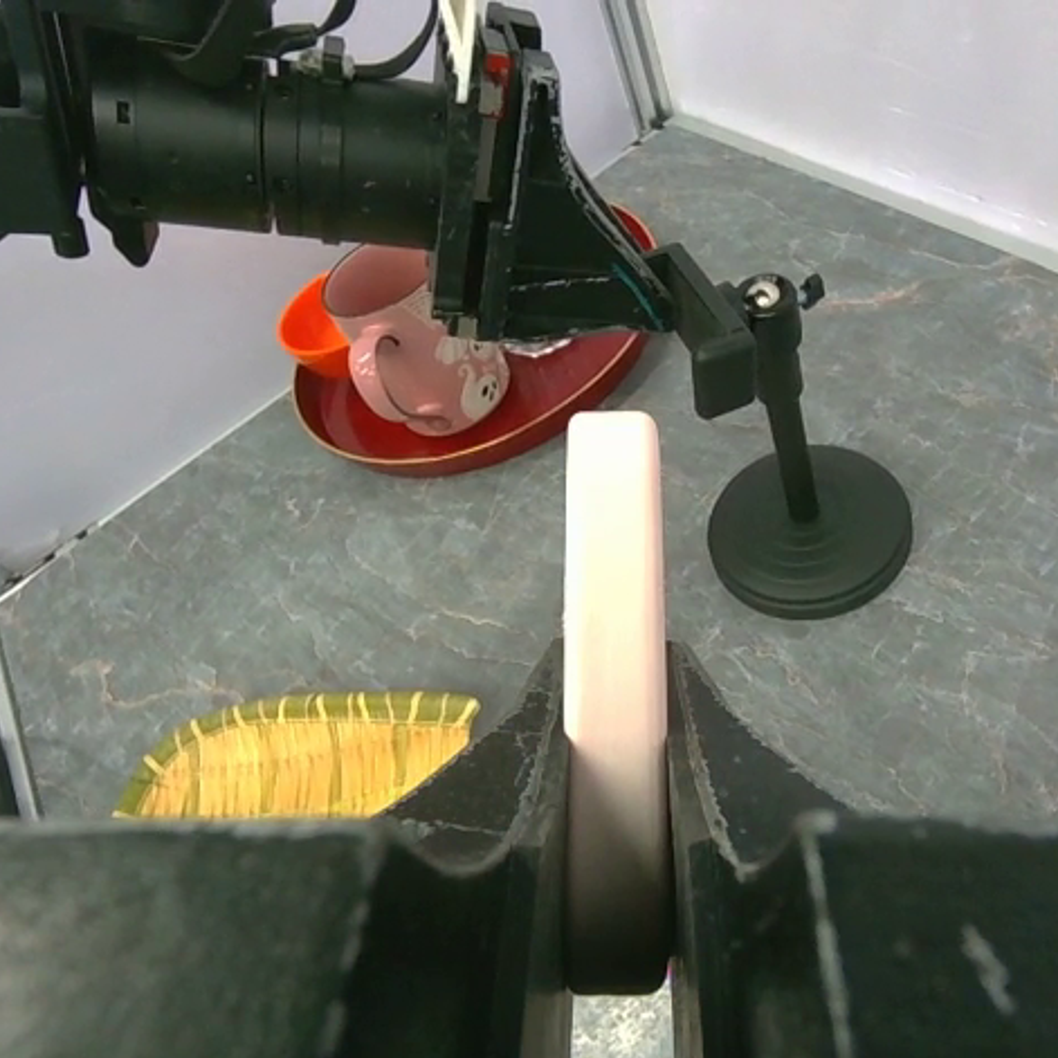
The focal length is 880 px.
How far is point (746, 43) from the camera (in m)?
0.713
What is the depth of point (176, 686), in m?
0.563
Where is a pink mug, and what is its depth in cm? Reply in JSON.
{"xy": [439, 382], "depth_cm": 57.9}
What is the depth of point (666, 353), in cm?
62.1
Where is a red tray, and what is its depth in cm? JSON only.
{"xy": [562, 382], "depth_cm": 62.8}
